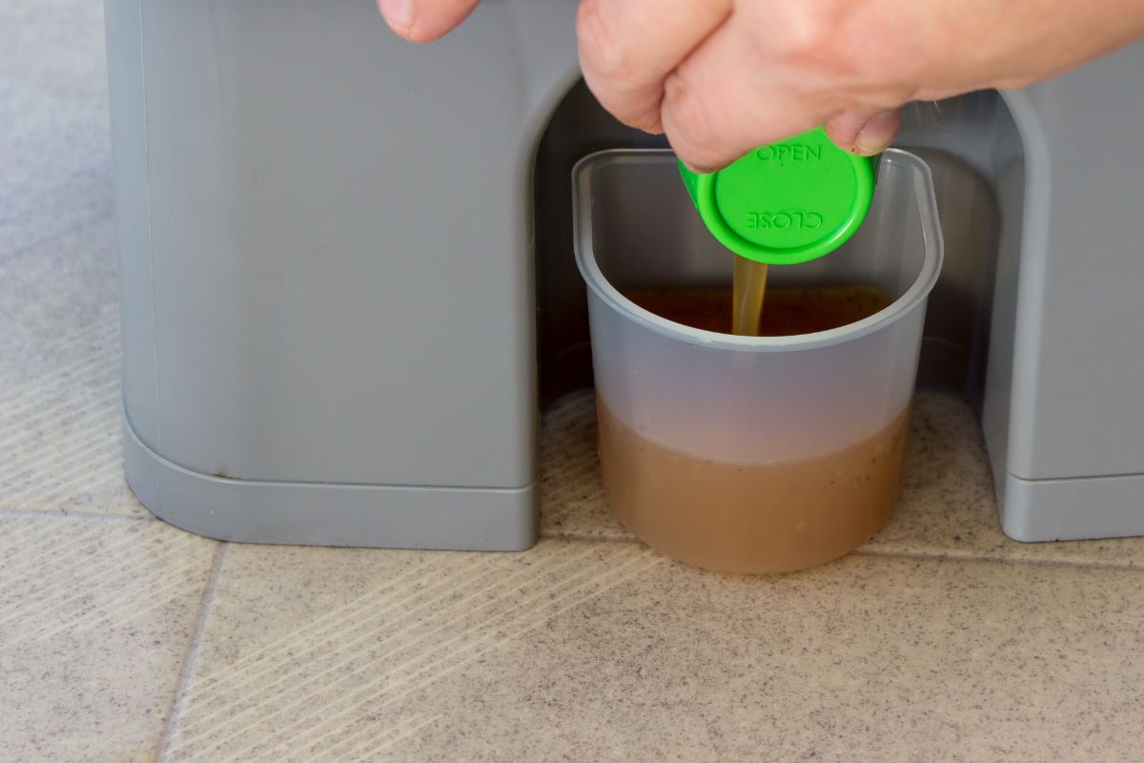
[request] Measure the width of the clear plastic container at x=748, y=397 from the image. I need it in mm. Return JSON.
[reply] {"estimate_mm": 80}
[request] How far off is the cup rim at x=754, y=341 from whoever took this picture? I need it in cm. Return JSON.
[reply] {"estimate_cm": 48.3}
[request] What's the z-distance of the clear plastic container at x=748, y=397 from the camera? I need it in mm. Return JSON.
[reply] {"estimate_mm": 494}
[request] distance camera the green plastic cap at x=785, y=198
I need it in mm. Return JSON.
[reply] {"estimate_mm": 489}
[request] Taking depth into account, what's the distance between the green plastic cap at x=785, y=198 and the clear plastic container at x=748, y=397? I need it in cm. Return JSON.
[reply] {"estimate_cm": 4.5}
